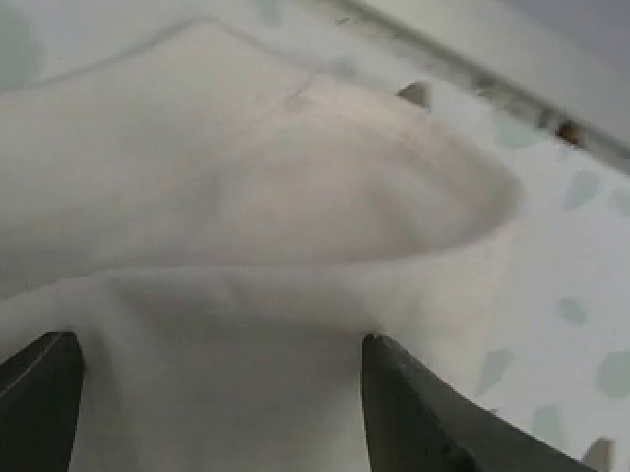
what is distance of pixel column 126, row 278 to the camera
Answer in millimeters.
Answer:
147 millimeters.
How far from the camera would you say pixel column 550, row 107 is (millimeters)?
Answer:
220 millimeters.
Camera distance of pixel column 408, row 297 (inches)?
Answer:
6.9 inches.
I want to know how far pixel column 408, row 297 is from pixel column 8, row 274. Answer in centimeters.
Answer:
8.7 centimeters.
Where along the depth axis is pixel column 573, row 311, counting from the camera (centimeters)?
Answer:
21.8 centimeters.
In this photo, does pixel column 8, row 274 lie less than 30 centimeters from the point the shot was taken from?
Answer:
Yes.
